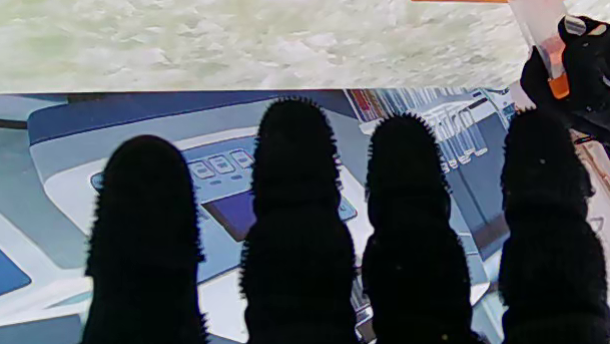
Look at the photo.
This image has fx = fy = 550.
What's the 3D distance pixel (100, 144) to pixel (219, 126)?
Approximately 164 mm.
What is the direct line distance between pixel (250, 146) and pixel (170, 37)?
Approximately 348 mm.
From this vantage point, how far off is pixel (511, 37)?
Approximately 733 mm.
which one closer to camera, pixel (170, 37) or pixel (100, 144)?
Pixel (170, 37).
